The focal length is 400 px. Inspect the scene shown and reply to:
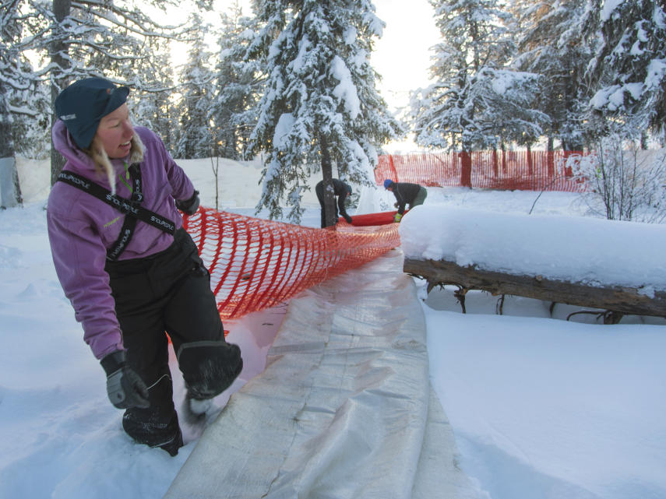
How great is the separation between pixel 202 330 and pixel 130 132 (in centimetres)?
89

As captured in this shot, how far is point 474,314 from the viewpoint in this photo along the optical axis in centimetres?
278

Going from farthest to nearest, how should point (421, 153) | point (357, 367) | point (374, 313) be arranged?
point (421, 153), point (374, 313), point (357, 367)

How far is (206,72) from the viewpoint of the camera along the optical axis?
85.5 ft

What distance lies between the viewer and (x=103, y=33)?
9.89 meters

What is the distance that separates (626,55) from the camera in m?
8.12

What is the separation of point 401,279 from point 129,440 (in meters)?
2.47

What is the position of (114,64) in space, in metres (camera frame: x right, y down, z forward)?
(-5.82, -4.96, 10.85)

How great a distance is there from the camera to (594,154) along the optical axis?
6.36m

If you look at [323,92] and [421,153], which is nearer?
[323,92]

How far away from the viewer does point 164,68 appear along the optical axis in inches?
1156

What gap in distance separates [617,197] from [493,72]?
12849 mm

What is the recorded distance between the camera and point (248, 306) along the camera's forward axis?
3.08 m

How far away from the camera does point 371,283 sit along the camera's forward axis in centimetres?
376

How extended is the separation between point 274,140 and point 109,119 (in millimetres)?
6757

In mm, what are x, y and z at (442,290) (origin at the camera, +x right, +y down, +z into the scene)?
(951, 357, 3391)

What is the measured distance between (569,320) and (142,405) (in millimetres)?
2625

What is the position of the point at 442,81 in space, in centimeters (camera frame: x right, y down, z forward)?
(513, -783, 1828)

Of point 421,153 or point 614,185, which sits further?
point 421,153

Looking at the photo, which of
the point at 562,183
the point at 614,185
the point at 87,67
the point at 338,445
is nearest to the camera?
the point at 338,445

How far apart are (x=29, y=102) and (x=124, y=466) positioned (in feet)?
60.2

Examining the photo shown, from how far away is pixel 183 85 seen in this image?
9973 millimetres

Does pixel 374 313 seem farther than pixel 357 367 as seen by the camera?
Yes
